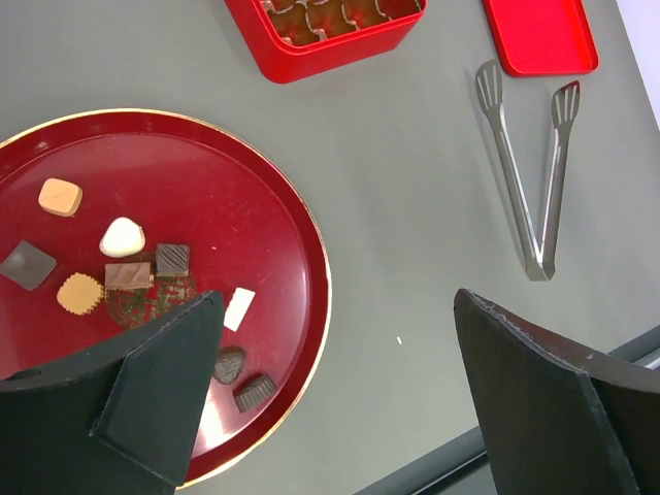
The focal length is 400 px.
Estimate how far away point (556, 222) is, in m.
0.509
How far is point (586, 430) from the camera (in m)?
0.068
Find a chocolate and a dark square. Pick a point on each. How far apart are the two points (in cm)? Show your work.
Chocolate: at (122, 275), depth ≈ 31.5 cm
Dark square: at (28, 265), depth ≈ 29.0 cm
Gap in the image plane ≈ 5.7 cm
Depth gap = 31.5 - 29.0 = 2.5 cm
Straight-line distance = √(gap in the image plane² + depth gap²) = √(5.7² + 2.5²) = 6.2 cm
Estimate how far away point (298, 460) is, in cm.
36.3
